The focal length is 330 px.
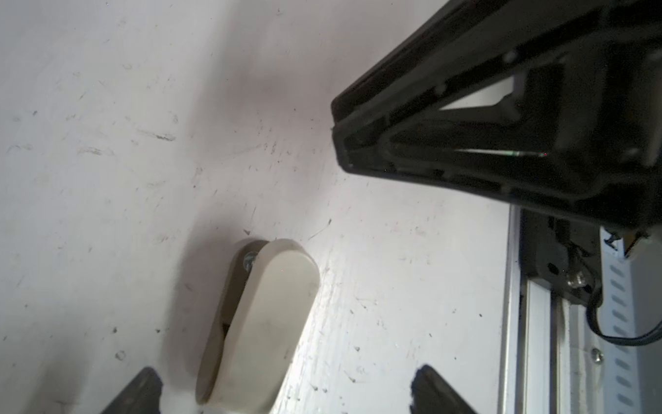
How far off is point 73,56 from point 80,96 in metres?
0.019

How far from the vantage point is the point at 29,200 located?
0.118 m

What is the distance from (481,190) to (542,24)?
1.66 inches

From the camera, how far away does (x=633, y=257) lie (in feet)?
1.040

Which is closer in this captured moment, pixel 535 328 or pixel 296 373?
pixel 296 373

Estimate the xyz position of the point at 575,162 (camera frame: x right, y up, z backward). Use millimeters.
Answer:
(62, 11, -96)

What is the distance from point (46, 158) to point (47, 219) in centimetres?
2.5

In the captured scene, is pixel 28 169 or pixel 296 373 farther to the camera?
pixel 296 373

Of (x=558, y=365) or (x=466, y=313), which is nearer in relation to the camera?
(x=466, y=313)

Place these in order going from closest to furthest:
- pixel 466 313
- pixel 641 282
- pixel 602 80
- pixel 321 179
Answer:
pixel 602 80 → pixel 321 179 → pixel 466 313 → pixel 641 282

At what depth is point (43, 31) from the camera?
0.131 metres

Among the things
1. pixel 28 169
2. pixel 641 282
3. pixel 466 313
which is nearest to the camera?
pixel 28 169

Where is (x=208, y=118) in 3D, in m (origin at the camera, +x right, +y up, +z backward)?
(-0.064, 0.043, -0.162)

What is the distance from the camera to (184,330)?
0.137 m

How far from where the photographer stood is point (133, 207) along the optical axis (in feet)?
0.447

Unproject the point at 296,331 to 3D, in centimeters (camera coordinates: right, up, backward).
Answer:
(-1.3, -4.1, -11.9)

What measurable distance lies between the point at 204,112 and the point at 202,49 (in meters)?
0.035

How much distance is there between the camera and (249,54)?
182 millimetres

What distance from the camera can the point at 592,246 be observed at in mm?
270

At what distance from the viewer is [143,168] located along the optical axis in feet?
0.465

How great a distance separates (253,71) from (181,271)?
10.9 centimetres

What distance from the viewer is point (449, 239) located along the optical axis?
22.5cm

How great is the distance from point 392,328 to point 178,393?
11.2 centimetres
